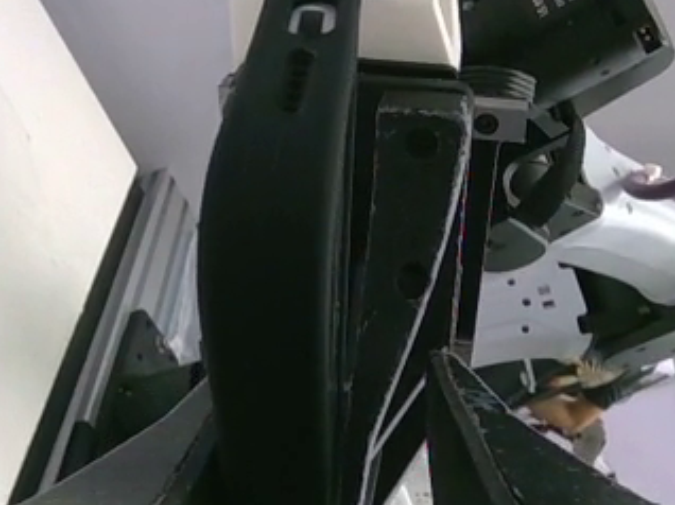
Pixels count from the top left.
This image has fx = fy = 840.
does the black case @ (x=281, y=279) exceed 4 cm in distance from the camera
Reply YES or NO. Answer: YES.
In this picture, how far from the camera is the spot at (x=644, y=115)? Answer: About 79.9 cm.
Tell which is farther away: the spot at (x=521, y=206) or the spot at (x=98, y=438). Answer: It's the spot at (x=98, y=438).
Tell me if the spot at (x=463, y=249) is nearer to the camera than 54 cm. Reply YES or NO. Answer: YES.
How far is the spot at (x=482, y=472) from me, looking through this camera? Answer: Roughly 8.9 cm from the viewpoint.
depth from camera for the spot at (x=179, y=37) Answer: Approximately 76.1 cm.
